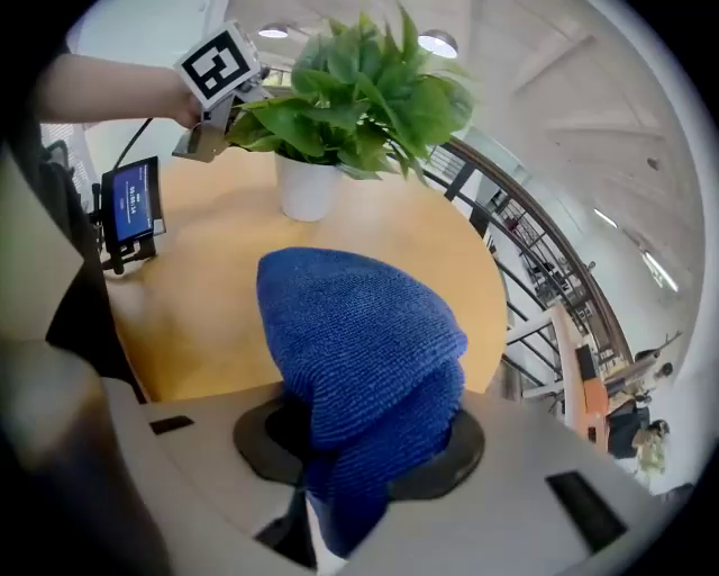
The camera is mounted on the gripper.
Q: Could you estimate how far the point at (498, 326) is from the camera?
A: Approximately 0.280m.
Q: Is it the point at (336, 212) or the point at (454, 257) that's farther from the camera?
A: The point at (454, 257).
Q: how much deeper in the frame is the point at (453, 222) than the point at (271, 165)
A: Approximately 0.165m.
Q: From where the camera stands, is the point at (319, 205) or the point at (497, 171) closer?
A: The point at (319, 205).
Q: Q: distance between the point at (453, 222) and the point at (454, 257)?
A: Approximately 0.208m.
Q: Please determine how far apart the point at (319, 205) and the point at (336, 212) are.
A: Approximately 0.069m.
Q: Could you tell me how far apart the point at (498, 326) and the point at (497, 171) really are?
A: Approximately 0.812m.
